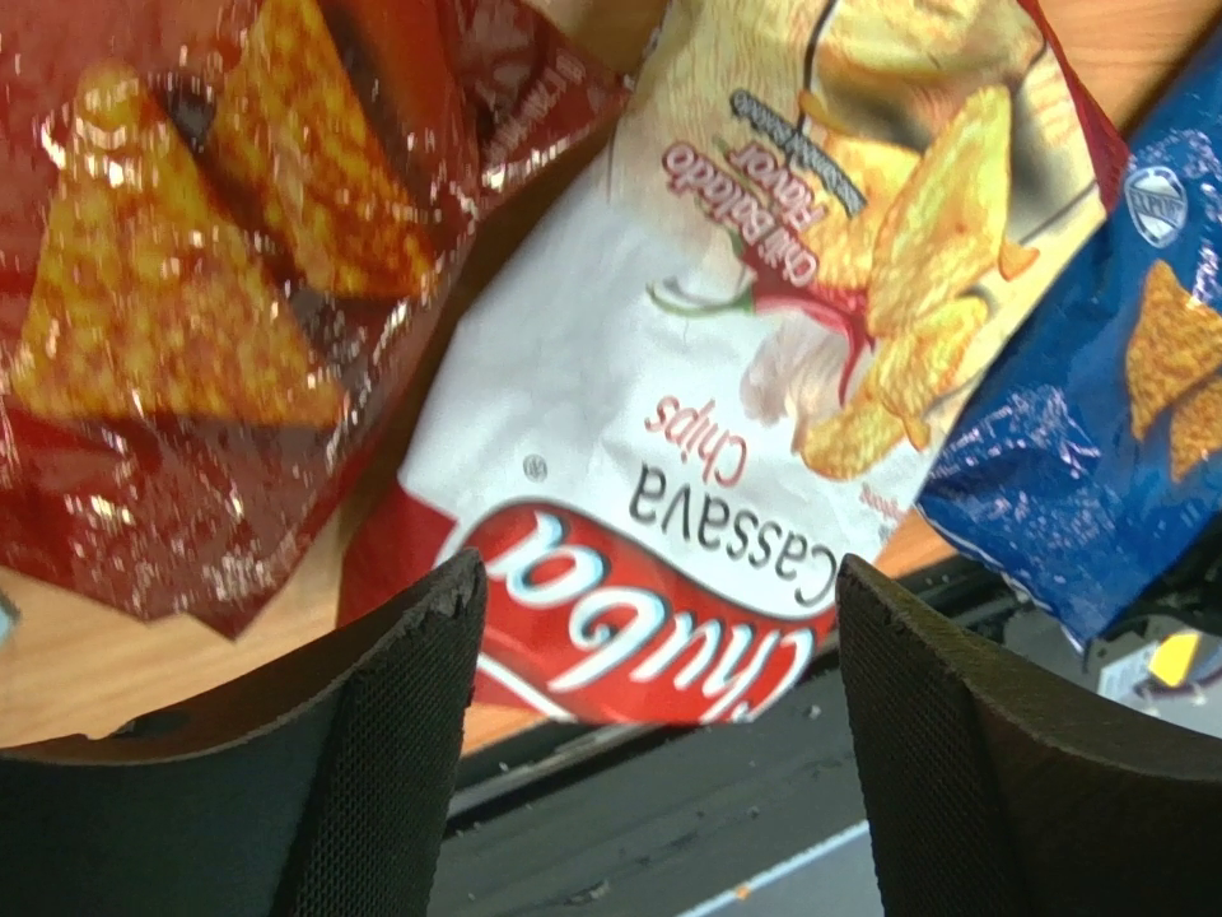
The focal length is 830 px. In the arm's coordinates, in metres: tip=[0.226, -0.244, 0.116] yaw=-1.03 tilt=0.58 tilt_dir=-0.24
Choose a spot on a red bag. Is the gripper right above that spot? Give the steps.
Red bag: at (168, 186)
Where the gripper would land: (566, 454)
Gap right in the image ≈ -0.068 m
Gap up in the image ≈ 0.064 m
Image right, in the arm's axes = (cos(yaw), sin(yaw)) = (cos(-1.03), sin(-1.03)) = (0.515, -0.857)
Image up, in the arm's axes = (-sin(yaw), cos(yaw)) = (0.857, 0.515)
Move = gap right × image right + gap up × image up = -0.068 × (0.515, -0.857) + 0.064 × (0.857, 0.515) = (0.020, 0.091) m
New position = tip + move = (0.226, -0.244) + (0.020, 0.091) = (0.246, -0.153) m
Length of the move = √(0.020² + 0.091²) = 0.093 m
Lined up (within 0.02 m)? 0.093 ≥ 0.02, so no
